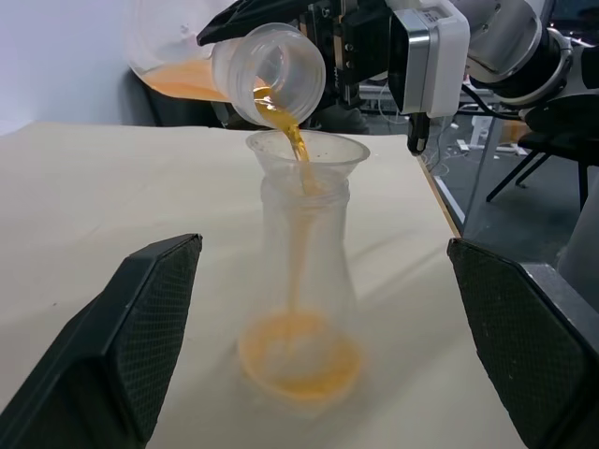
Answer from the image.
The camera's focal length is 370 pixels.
Question: Tell me which of point (533, 282) and point (223, 385) is more distant from the lens. Tell me briefly.
Answer: It's point (223, 385).

Question: How far away does point (549, 349) sit from the point where this was shot? Tell me briefly.
Answer: The depth is 6.3 cm.

Question: What depth would a depth sensor at the camera report for point (543, 102)? Tell me briefly.
Answer: Roughly 30.5 cm from the viewpoint.

Question: depth of point (190, 265)
Tell me briefly.
Answer: The depth is 9.4 cm.

Question: Is point (119, 98) at less than 40 cm from the camera?
Answer: No.

Question: Depth of point (357, 372) from the viewer? Tell me briefly.
Answer: It's about 22.8 cm away.

Question: what's the real distance point (549, 349) to point (357, 372)
Tell me briefly.
Answer: About 18.0 cm.

